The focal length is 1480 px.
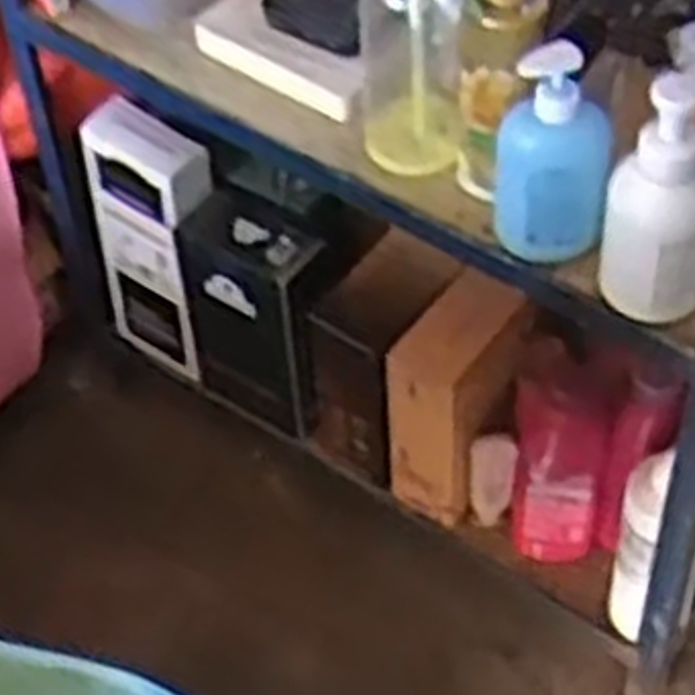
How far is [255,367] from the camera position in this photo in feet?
5.171

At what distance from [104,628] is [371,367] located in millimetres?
453

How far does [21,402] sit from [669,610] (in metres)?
0.811

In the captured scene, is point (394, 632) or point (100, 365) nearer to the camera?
point (394, 632)

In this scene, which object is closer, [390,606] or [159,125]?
[159,125]

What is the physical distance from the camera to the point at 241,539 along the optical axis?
5.572 ft

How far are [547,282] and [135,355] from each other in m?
0.749

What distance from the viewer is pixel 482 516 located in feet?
5.129

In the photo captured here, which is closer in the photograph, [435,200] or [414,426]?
[435,200]

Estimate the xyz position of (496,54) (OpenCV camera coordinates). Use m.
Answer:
(0.113, -0.224, 1.114)

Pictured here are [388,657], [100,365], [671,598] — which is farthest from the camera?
[100,365]

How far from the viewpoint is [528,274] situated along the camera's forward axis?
3.830 feet

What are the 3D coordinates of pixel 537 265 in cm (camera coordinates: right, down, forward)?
(15.1, -6.5, 116.4)

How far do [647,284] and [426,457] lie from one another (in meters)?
0.439

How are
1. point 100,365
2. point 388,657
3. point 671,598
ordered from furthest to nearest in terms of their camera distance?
point 100,365 → point 388,657 → point 671,598

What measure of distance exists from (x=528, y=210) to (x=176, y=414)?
0.751m

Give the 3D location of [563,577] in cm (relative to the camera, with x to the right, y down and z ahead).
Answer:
(23.3, 24.7, 158.3)

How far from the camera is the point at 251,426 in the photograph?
173.3 cm

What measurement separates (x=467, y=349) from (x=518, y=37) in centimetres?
32.8

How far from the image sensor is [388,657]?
1.617 m

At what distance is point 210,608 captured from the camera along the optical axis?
5.442 feet

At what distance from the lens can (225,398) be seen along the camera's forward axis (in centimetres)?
168.2

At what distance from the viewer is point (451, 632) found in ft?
5.274
